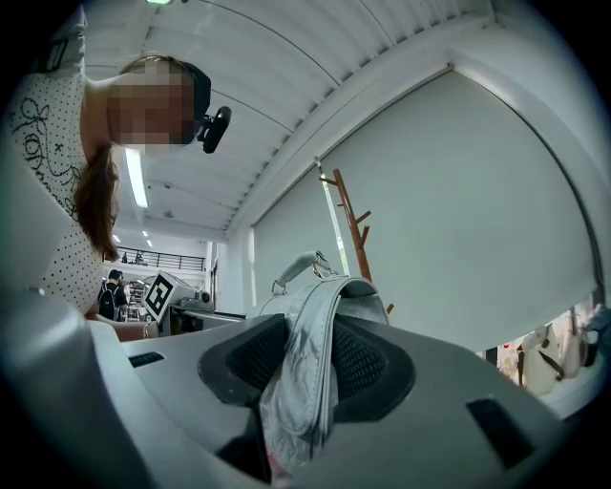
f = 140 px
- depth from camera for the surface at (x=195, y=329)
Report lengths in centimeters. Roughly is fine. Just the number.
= 14
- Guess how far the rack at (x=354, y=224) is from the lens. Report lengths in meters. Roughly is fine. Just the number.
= 0.56
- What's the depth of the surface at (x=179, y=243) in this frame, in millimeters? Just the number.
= 3531
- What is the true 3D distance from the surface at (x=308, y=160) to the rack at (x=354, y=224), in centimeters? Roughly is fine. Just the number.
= 137
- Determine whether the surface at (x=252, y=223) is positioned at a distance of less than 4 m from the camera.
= Yep.
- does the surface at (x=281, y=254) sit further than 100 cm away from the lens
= Yep.
